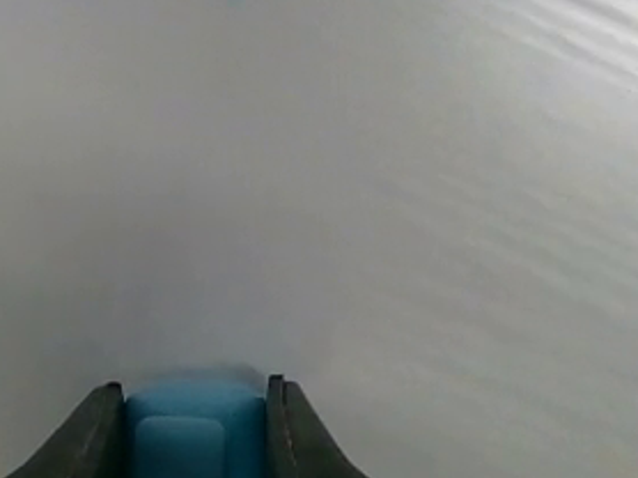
Could you estimate how far point (134, 203) is from the camera? Answer in a sentence.
The camera is separated from point (134, 203) by 156 millimeters.

Tell me how far into the scene point (375, 451) sits, measured from the camera. Answer in a sentence.
The distance from the camera to point (375, 451) is 160 millimeters.

Judging from the image, how far is point (430, 387) from point (157, 350)? Answer in a sentence.
The estimated distance from point (157, 350) to point (430, 387) is 48 millimeters.

